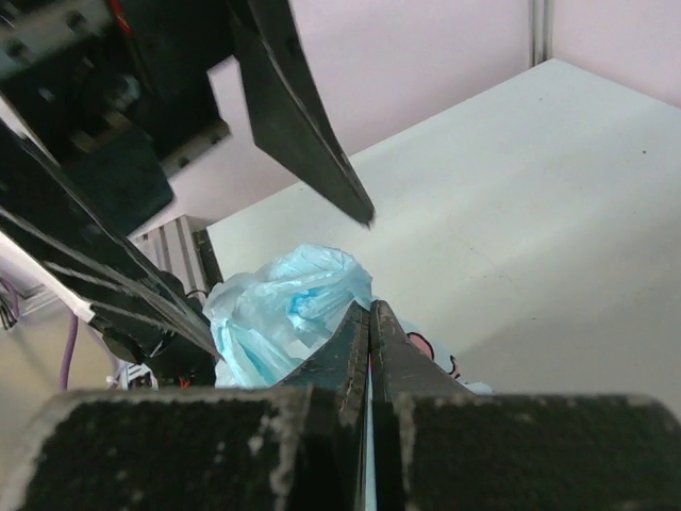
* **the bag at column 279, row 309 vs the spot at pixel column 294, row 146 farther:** The spot at pixel column 294, row 146.
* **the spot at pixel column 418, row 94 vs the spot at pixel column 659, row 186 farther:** The spot at pixel column 418, row 94.
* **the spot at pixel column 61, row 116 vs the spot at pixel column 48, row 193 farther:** The spot at pixel column 61, row 116.
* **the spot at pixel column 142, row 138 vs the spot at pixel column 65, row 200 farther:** The spot at pixel column 142, row 138.
